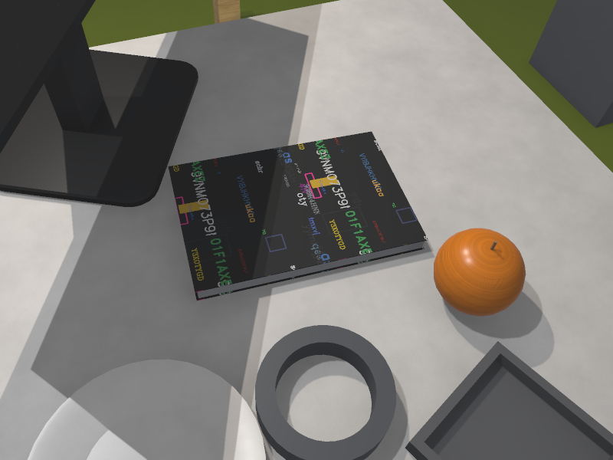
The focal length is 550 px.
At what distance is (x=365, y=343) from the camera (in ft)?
1.435

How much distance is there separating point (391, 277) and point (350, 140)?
162mm

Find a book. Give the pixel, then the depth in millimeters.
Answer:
[290, 213], 521 millimeters

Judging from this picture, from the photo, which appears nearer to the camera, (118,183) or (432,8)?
(118,183)

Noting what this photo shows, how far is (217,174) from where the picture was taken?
0.545m

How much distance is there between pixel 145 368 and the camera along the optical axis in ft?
1.395

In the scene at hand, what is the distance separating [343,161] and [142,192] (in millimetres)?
202

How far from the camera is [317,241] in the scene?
1.655 feet

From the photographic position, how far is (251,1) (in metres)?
2.118

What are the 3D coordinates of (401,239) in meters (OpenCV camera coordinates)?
(0.087, 0.009, 0.511)

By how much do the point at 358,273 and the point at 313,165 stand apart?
12.4cm

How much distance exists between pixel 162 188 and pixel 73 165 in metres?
0.090

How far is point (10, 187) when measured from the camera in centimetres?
52.8

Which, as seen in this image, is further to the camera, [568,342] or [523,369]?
[568,342]

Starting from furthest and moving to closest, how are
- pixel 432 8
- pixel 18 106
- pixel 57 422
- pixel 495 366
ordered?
1. pixel 432 8
2. pixel 495 366
3. pixel 18 106
4. pixel 57 422

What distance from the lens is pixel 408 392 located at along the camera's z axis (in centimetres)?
44.1

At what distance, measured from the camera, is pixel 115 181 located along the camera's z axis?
1.767ft

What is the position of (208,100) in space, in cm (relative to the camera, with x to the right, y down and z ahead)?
(-11.1, -14.7, 63.1)
